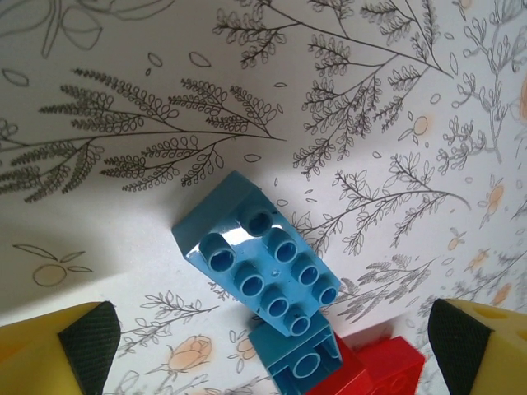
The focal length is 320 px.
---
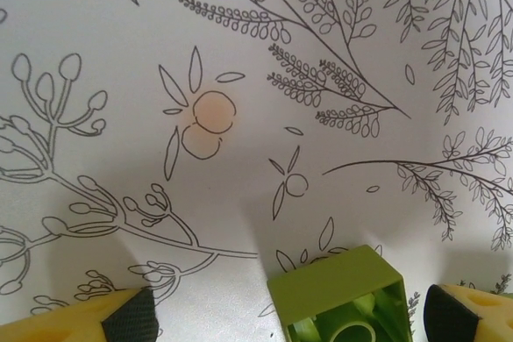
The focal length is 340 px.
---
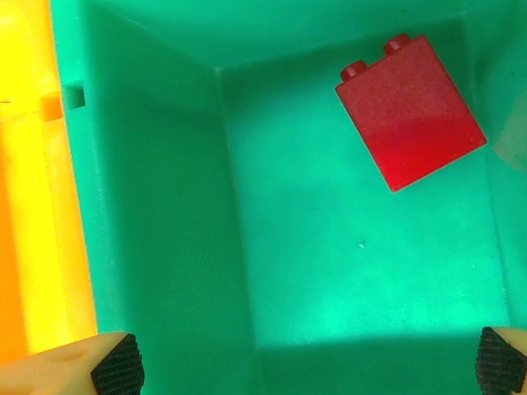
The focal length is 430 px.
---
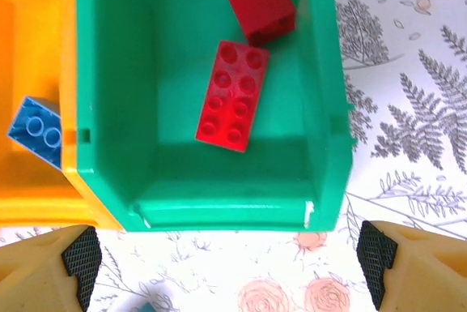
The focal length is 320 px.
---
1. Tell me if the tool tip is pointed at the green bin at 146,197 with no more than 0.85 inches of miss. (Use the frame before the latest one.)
No
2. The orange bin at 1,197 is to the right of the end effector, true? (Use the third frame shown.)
No
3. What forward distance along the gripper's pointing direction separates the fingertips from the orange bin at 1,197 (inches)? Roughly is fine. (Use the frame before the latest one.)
4
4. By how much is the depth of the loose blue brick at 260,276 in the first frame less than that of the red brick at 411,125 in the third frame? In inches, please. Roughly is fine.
1
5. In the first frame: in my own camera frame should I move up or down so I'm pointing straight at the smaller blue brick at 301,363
down
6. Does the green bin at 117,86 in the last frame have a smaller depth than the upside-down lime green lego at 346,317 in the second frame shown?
No
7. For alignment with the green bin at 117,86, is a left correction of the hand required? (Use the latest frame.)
Yes
